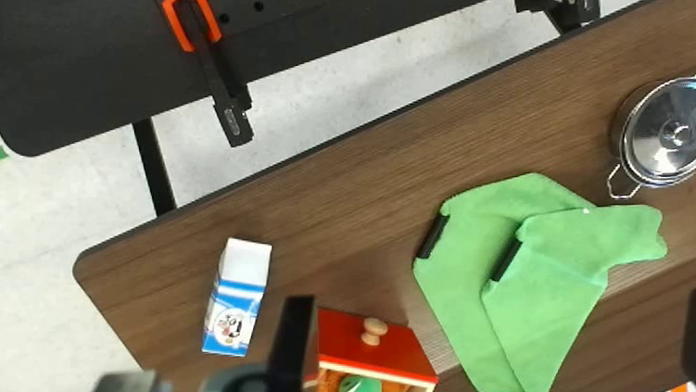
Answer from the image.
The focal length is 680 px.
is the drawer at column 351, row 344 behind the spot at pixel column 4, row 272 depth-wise no
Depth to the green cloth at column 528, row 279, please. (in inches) 26 inches
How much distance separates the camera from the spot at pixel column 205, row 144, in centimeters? 137 centimeters
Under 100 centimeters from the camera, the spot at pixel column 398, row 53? no
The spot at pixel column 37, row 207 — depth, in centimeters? 134 centimeters
